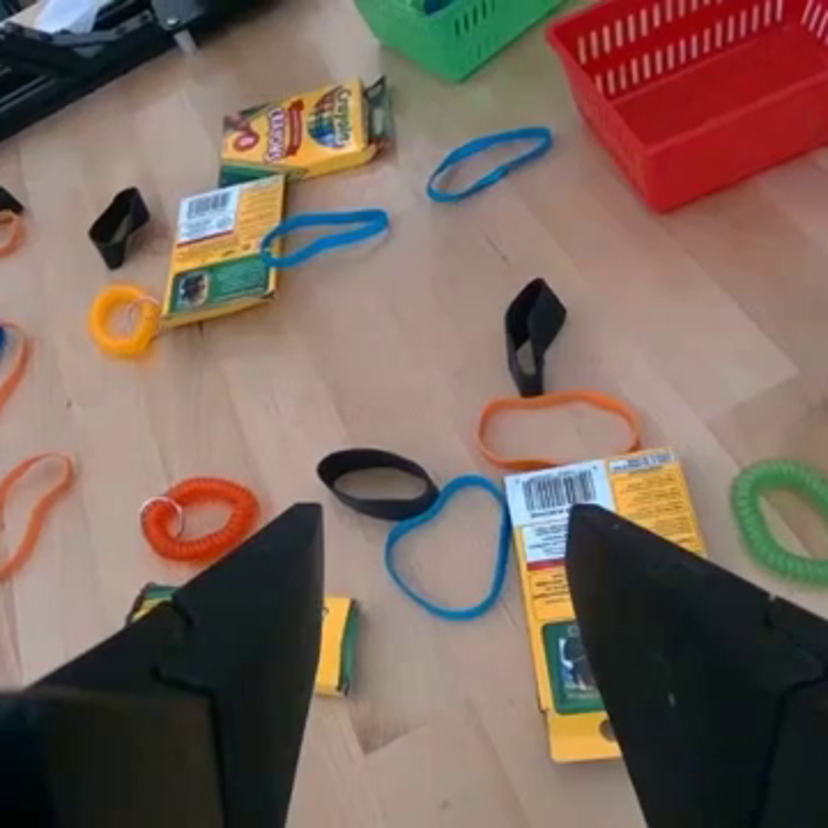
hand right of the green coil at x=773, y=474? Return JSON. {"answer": false}
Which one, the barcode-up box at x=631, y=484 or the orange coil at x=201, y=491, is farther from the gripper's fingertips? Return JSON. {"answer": "orange coil"}
